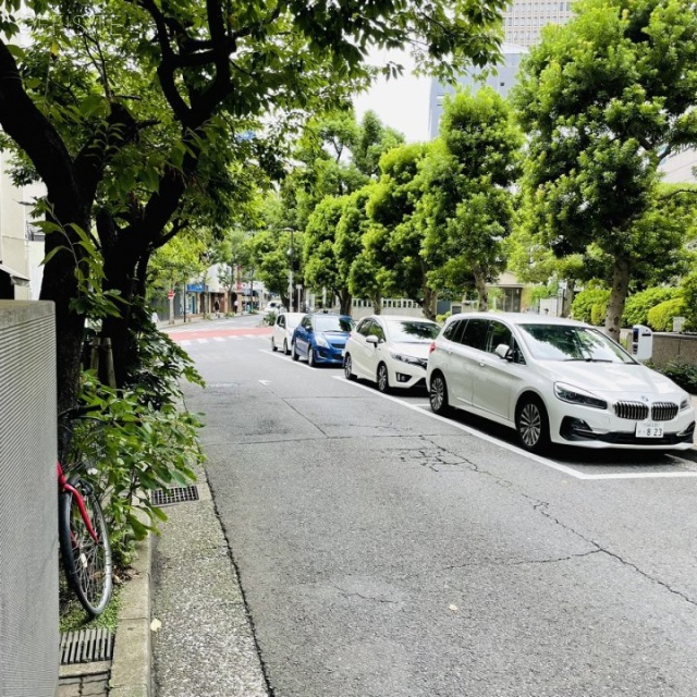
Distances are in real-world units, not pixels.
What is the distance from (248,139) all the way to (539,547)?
7.28 metres

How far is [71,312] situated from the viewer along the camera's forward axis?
359cm

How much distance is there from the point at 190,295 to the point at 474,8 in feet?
231

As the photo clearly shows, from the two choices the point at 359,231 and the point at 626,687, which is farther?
the point at 359,231

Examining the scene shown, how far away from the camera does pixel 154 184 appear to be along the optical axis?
132 inches

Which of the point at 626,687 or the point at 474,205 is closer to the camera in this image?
the point at 626,687

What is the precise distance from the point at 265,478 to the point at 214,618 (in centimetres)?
290

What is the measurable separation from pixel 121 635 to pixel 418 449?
5.14 metres

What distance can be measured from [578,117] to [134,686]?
1174 cm

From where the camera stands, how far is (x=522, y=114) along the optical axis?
12.6 meters

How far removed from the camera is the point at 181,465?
4.03 m

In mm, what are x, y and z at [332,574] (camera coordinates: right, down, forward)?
(-105, 1506, 4152)

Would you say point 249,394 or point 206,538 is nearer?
point 206,538

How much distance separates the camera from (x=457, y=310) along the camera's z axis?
55.9 m

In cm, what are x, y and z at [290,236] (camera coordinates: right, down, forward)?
(-474, -909, 5072)

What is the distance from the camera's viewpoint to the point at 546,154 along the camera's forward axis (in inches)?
477

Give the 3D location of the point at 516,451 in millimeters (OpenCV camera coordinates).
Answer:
(2106, 1288, 7797)

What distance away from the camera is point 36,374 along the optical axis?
2.11 m

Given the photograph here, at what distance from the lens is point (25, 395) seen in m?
1.91

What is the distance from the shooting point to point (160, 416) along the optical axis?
473 centimetres

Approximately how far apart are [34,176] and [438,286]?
1329 centimetres

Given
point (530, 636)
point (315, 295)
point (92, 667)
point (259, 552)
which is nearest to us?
point (92, 667)

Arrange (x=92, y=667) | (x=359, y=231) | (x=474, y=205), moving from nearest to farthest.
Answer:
(x=92, y=667), (x=474, y=205), (x=359, y=231)
